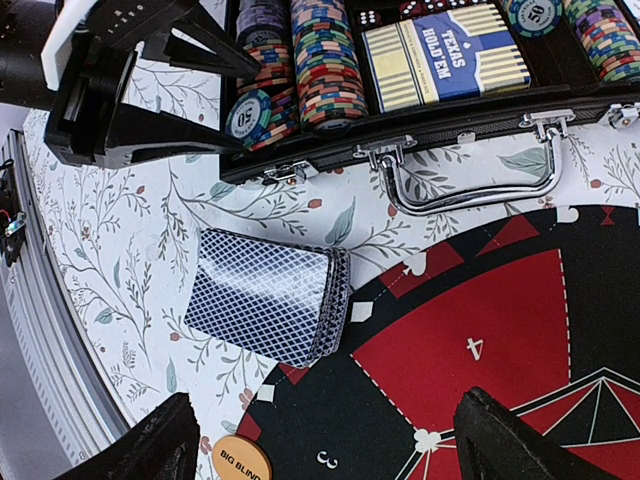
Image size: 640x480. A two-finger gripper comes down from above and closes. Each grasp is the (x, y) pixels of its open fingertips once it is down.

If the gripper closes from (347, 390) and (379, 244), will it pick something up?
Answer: No

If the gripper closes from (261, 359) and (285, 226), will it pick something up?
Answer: Yes

